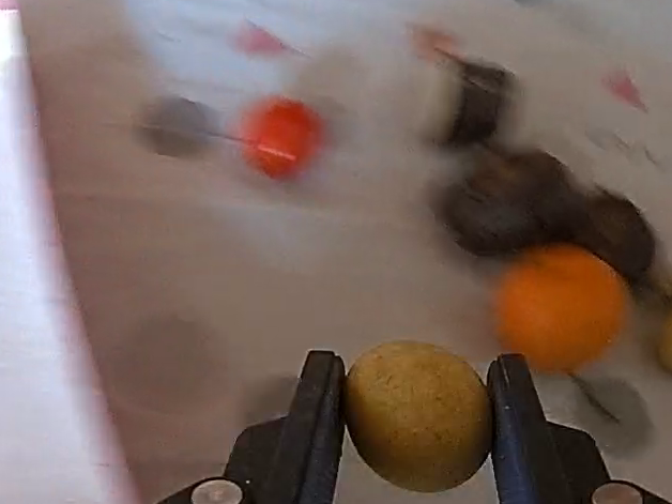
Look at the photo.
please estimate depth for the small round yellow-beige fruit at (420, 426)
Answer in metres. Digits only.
0.102
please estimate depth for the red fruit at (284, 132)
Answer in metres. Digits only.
0.221
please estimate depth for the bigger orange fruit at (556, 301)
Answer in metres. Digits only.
0.194
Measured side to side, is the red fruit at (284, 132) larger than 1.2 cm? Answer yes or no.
yes
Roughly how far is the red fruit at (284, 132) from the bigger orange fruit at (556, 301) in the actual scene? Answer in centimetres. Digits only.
10.6
